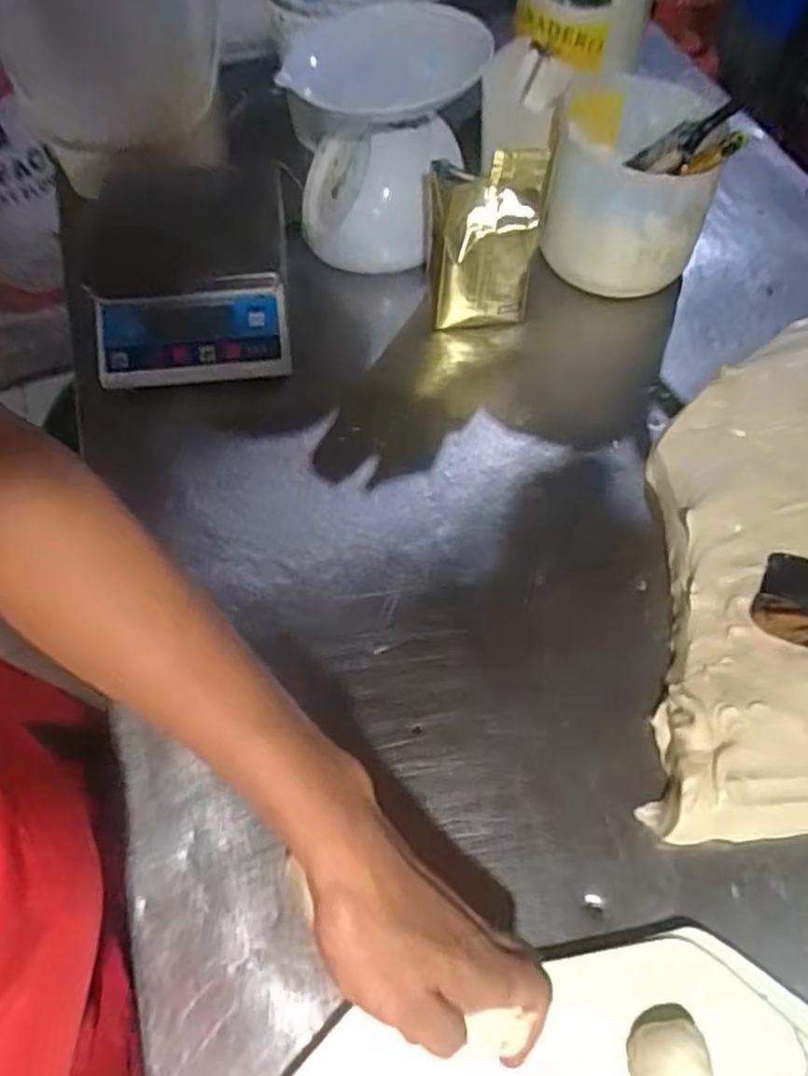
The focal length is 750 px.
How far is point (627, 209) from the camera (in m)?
0.692
